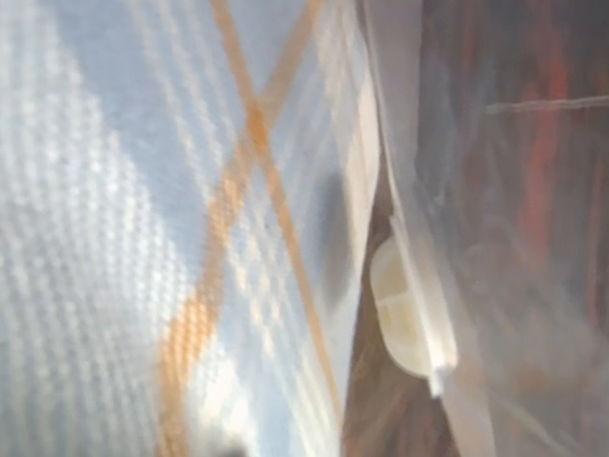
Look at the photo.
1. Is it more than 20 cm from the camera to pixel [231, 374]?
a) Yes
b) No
b
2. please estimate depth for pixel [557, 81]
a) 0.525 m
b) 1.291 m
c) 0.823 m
a
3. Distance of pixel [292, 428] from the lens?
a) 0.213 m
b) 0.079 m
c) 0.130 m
c
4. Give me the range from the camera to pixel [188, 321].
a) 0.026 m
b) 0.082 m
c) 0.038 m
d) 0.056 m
b
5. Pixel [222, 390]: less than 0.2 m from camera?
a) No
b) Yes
b
